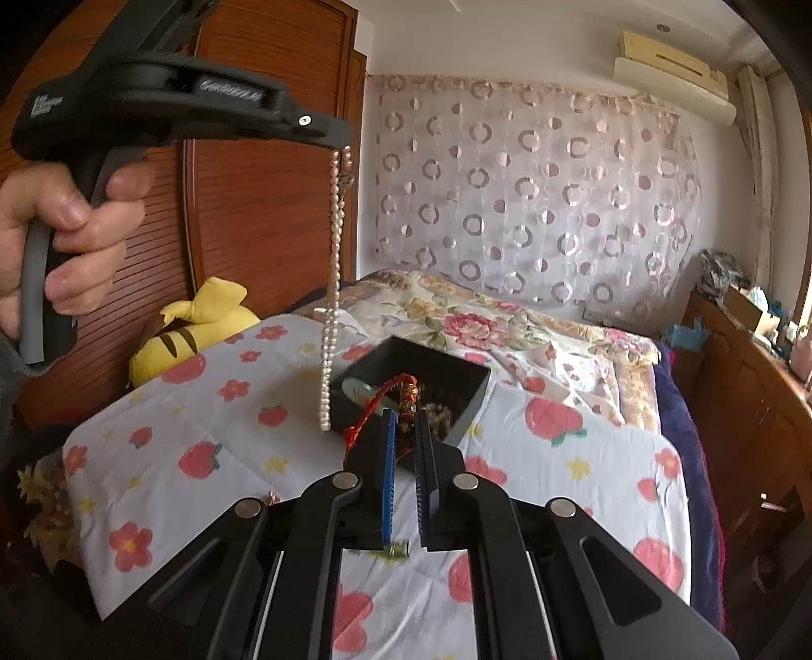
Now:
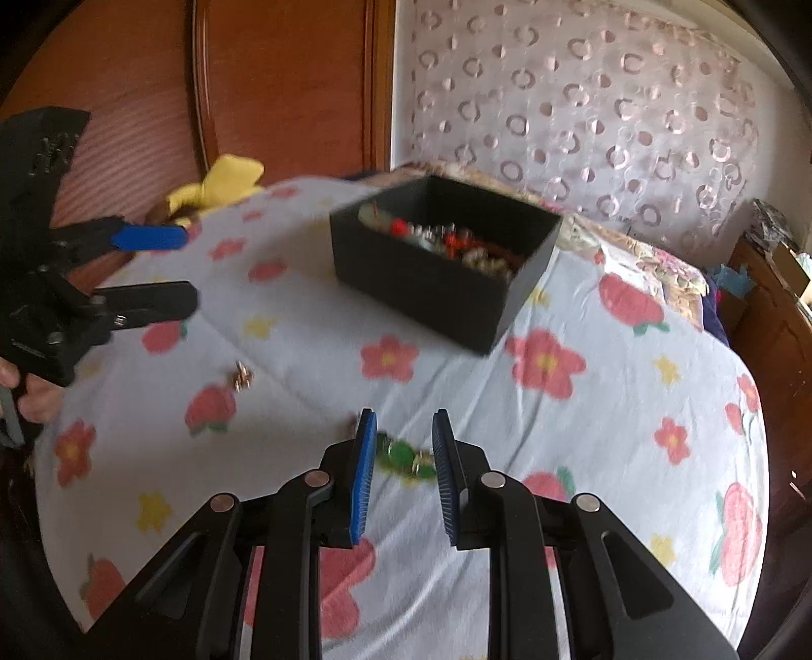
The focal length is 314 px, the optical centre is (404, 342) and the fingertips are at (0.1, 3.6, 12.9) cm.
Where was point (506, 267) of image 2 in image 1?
[447, 417]
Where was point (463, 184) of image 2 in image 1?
[417, 344]
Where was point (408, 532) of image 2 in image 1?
[391, 588]
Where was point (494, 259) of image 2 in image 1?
[438, 411]
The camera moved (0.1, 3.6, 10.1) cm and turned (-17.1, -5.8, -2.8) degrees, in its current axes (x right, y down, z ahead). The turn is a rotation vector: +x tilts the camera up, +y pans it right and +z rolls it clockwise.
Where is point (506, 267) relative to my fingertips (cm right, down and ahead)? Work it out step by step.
In image 1: (447, 417)
Lens distortion: too large to triangulate
Depth by eye ≈ 19.9 cm
Right of the camera ≈ 6.9 cm
Down from the camera ≈ -5.1 cm
Offset = (right, down, depth) − fingertips = (6.9, -5.1, 19.9) − (0.1, 3.6, 12.9) = (6.8, -8.7, 7.0) cm
Between the fingers? no
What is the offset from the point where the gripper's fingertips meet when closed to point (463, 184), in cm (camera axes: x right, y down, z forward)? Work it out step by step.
In image 1: (417, 344)
Lens distortion: too large to triangulate
Depth by eye ≈ 24.5 cm
Right of the camera ≈ 5.1 cm
Down from the camera ≈ -13.8 cm
Offset = (right, down, depth) − fingertips = (5.1, -13.8, 24.5) − (0.1, 3.6, 12.9) = (5.0, -17.4, 11.6) cm
Between the fingers? no
